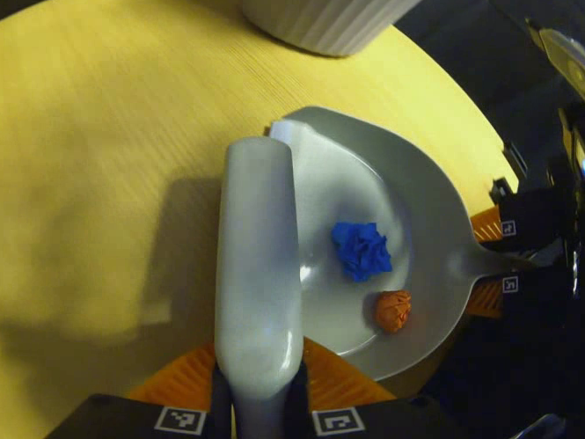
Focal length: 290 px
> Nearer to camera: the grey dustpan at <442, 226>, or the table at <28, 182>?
Between the grey dustpan at <442, 226> and the table at <28, 182>, the lens is nearest to the table.
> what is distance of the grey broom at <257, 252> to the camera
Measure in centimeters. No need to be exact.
The grey broom at <257, 252> lies at roughly 12 cm from the camera.
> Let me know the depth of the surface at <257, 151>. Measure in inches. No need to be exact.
Along the camera's viewing axis, the surface at <257, 151> is 5 in out.
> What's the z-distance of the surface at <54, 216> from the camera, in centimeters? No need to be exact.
In this image, the depth of the surface at <54, 216> is roughly 14 cm.
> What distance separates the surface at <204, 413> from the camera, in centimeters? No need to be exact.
Measured from the camera, the surface at <204, 413> is 7 cm away.
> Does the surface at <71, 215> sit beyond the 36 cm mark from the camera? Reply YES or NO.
NO
